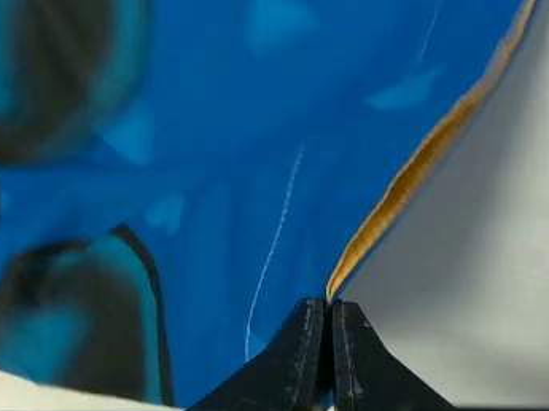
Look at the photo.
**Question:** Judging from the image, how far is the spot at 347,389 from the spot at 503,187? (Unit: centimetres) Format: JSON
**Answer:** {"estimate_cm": 16.4}

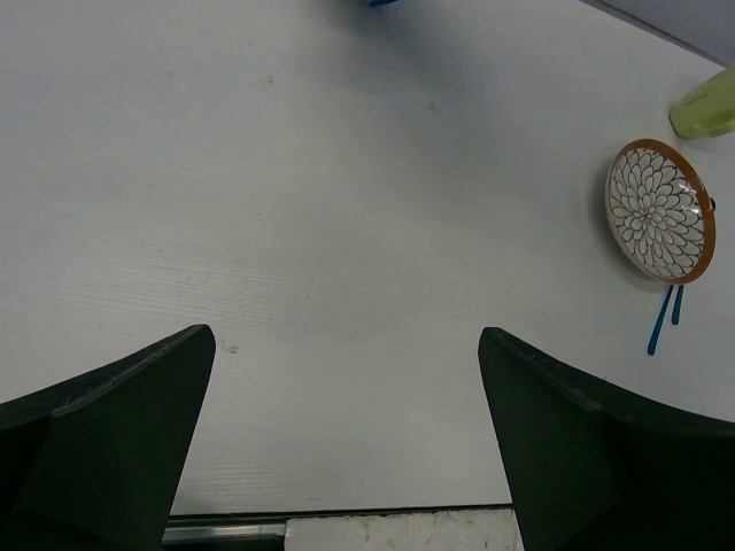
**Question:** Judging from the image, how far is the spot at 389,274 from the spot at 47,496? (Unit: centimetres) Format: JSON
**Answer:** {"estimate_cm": 40.3}

